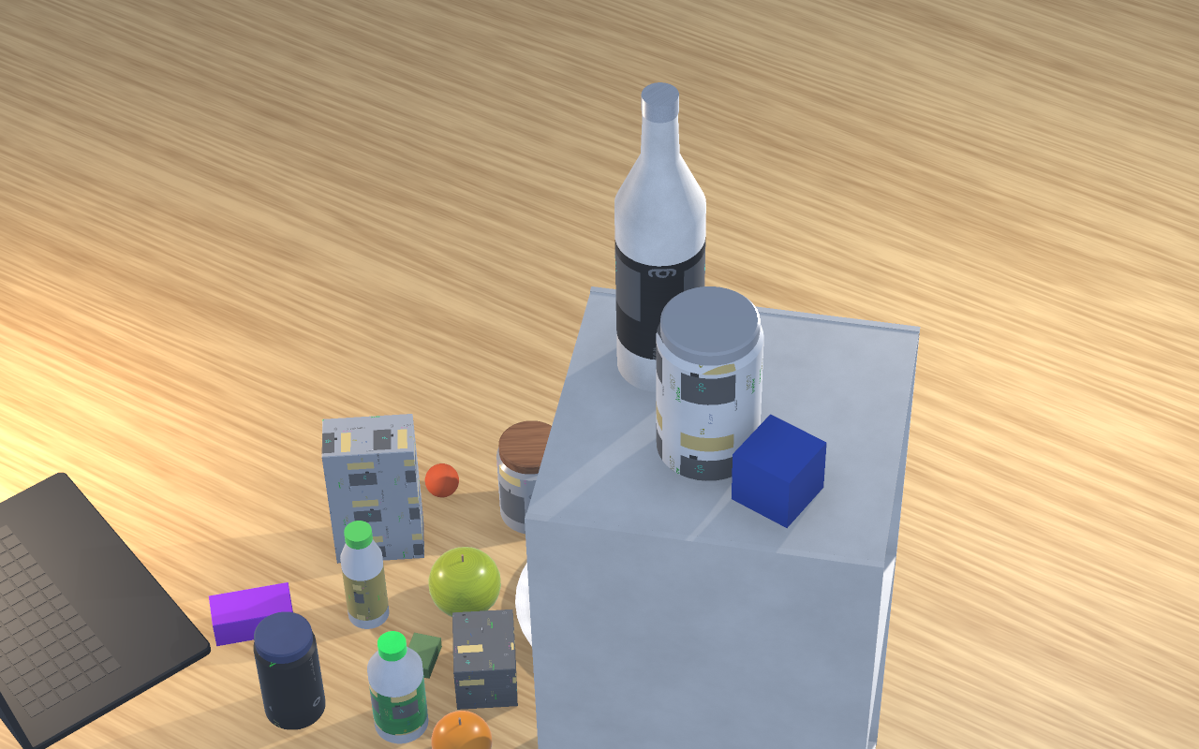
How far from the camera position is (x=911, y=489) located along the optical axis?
2.91 meters

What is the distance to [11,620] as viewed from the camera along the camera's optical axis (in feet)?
9.11

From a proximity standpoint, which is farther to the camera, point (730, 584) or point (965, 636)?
point (965, 636)

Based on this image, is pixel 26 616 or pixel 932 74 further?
pixel 932 74

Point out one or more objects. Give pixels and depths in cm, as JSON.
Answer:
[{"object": "ball", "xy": [441, 480], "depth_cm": 288.2}, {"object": "jar", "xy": [288, 670], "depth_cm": 259.9}]

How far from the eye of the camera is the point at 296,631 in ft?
8.55

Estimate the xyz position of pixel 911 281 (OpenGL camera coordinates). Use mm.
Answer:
(396, 118, -3153)

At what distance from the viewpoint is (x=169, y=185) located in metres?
3.31

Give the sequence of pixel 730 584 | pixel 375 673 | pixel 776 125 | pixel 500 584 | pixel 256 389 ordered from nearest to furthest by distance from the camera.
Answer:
pixel 730 584, pixel 375 673, pixel 500 584, pixel 256 389, pixel 776 125

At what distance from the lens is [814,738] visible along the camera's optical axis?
2.20 metres

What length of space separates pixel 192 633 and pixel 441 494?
0.33 meters

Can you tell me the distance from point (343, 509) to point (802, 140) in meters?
0.93

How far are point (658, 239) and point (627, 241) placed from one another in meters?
0.03

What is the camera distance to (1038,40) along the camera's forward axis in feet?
11.46

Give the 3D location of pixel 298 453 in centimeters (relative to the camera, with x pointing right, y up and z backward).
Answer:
(-35.9, -9.4, -296.3)

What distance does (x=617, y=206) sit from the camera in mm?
2048

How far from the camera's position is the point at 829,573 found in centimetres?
203.7

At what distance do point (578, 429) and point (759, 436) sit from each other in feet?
0.57
